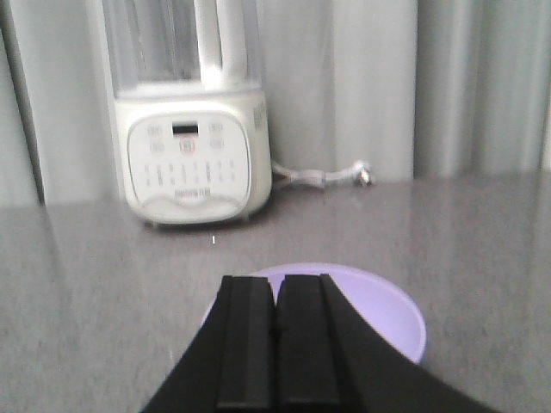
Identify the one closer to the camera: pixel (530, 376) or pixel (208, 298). Pixel (530, 376).
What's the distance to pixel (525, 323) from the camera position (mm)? ~337 mm.
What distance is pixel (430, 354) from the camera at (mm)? ~309 mm.
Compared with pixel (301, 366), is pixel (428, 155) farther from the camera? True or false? True.
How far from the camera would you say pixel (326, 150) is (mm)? ~728 mm.
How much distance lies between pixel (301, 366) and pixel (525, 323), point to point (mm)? ~329 mm.
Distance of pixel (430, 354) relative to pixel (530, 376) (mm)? ~62 mm.
